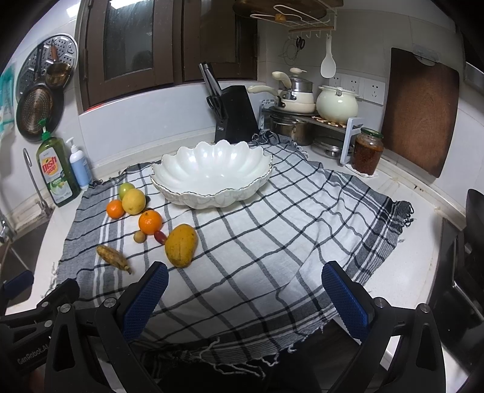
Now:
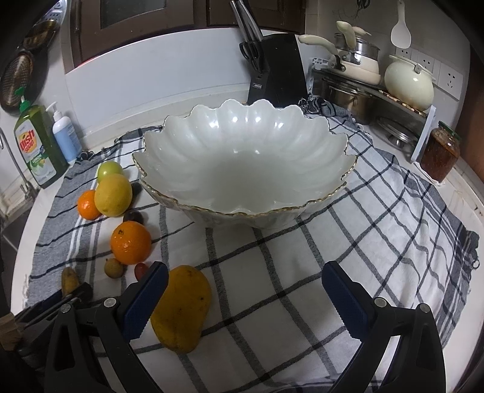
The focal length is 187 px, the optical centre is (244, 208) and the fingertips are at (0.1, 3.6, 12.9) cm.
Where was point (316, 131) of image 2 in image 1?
[256, 157]
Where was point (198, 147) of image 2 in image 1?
[184, 174]
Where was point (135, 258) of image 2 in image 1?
[154, 228]
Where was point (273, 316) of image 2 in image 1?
[231, 249]
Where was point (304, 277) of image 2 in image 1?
[247, 229]
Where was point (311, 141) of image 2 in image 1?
[253, 163]
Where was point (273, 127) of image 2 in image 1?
[230, 158]
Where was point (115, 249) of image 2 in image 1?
[142, 224]
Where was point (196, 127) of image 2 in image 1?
[181, 161]
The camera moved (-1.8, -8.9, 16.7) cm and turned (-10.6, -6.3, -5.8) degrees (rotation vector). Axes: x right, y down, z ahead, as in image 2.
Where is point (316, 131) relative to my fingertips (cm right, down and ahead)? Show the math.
Match in image 1: (256, 157)
Lens distortion: too large to triangulate
Estimated depth ≈ 26.9 cm
Right of the camera ≈ 11.7 cm
Down from the camera ≈ -12.3 cm
Offset = (right, down, depth) - fingertips = (11.7, -12.3, 26.9) - (0.1, 3.6, 12.9) = (11.6, -15.9, 14.0) cm
Would the fingertips close on that exact spot? no
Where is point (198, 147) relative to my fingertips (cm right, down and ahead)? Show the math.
Match in image 1: (184, 174)
Lens distortion: small
Corrected for the turn = (184, 174) rotated by (10.6, 6.3, 5.8) degrees = (209, 133)
Parallax in y = 133 - 147 = -14 px
Pixels from centre = 133 - 208 = -75 px
Depth = (focal length · move down - pixels from centre · move ahead) / parallax = (187 · (-8.9) - (-75) · 16.7) / (-14) = (-1664.3 - (-1252.5)) / (-14) = -411.8 / (-14) = 29.4 cm
Right of the camera ≈ -7.6 cm
Down from the camera ≈ -10.2 cm
Offset = (right, down, depth) - fingertips = (-7.6, -10.2, 29.4) - (0.1, 3.6, 12.9) = (-7.7, -13.8, 16.5) cm
Would the fingertips close on that exact spot? no
